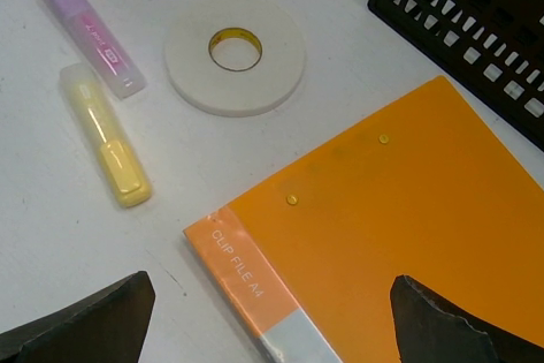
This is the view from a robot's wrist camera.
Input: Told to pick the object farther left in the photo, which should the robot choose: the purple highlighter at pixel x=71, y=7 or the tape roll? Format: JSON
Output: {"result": "the purple highlighter"}
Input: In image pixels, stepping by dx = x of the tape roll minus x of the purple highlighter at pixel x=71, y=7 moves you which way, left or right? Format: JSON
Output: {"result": "right"}
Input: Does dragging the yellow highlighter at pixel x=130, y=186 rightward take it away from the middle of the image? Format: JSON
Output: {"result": "no"}
